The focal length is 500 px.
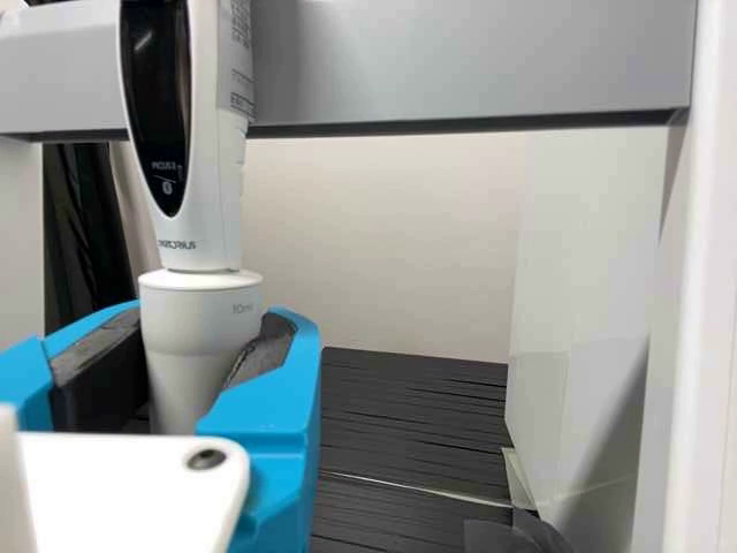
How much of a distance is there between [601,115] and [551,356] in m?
0.253

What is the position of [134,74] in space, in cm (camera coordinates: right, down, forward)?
(-4.7, -4.1, 10.2)

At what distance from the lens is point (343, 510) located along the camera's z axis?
0.459 meters

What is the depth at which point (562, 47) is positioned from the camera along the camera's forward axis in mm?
133

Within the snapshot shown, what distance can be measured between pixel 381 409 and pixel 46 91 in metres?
0.506

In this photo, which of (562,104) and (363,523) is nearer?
(562,104)

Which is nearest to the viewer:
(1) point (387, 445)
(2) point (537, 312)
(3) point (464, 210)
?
(2) point (537, 312)

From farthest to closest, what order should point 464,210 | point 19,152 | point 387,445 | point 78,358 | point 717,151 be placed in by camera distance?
point 464,210 → point 387,445 → point 19,152 → point 717,151 → point 78,358

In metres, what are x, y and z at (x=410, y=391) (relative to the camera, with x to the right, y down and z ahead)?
(0.056, 0.150, 0.661)

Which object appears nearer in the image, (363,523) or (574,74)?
(574,74)

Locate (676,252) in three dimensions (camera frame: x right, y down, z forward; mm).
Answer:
(80, -6, 133)

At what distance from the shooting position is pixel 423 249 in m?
0.789

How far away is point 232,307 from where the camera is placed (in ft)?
0.353

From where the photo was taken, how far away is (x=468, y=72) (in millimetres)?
141

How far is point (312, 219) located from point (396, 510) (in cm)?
50.7

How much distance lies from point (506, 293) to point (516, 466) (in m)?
0.323

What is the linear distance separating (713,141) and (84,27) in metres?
0.201

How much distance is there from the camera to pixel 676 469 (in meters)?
0.125

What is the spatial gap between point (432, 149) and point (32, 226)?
0.597 m

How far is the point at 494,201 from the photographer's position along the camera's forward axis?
2.413 feet

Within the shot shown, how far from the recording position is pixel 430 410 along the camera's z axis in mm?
612

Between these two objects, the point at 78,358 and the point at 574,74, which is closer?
the point at 78,358

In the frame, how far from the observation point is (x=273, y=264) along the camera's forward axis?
2.925ft
